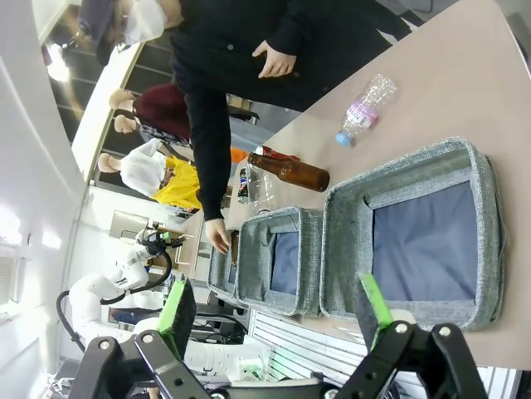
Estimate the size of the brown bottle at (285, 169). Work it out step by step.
True span ≈ 19.4 cm
Opposite edges: (248, 158), (328, 182)
Apparent span = √((328 − 248)² + (182 − 158)²) = 84 px
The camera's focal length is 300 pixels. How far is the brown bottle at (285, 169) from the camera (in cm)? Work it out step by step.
Distance from the camera = focal length × true span / apparent span = 300 × 19.4 / 84 = 69.3 cm
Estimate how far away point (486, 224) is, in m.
0.259
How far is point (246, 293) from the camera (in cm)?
79.4
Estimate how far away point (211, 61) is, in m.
0.746
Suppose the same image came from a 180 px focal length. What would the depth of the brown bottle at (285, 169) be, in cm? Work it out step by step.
Distance from the camera = focal length × true span / apparent span = 180 × 19.4 / 84 = 41.6 cm
